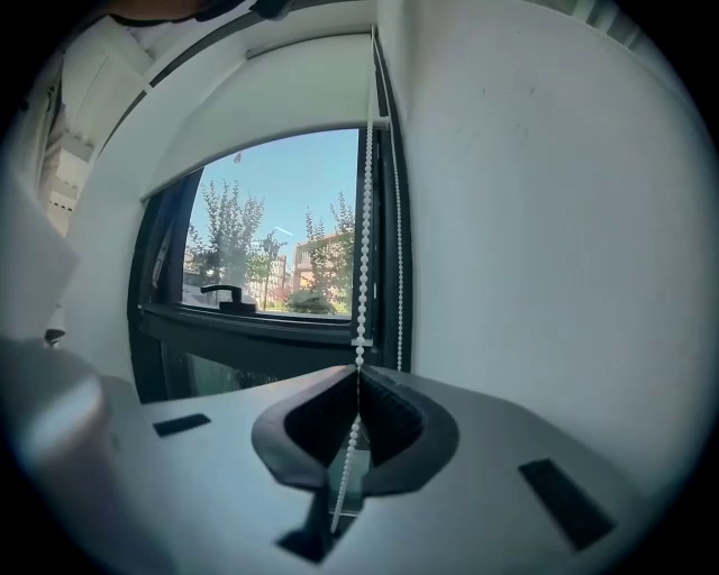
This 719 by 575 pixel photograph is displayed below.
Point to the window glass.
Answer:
(281,236)

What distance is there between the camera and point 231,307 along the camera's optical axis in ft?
1.211

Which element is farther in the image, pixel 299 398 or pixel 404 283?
pixel 404 283

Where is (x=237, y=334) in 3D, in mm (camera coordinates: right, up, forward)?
(-222, -88, 264)

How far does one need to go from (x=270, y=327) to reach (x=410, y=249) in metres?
0.246

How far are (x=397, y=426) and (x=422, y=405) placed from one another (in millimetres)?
21

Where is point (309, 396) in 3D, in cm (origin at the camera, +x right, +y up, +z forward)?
(-2.2, -5.0, 6.6)

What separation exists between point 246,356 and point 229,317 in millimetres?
82

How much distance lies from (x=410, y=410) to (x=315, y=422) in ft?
0.146

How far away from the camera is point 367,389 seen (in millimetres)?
91

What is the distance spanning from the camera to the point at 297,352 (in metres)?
0.256

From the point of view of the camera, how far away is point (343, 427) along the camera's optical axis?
0.271 ft

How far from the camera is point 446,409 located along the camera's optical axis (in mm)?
56

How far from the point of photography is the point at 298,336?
9.70 inches

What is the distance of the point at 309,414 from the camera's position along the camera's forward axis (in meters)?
0.063

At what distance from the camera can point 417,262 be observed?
0.205 metres

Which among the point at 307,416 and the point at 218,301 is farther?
the point at 218,301

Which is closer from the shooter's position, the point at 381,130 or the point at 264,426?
the point at 264,426
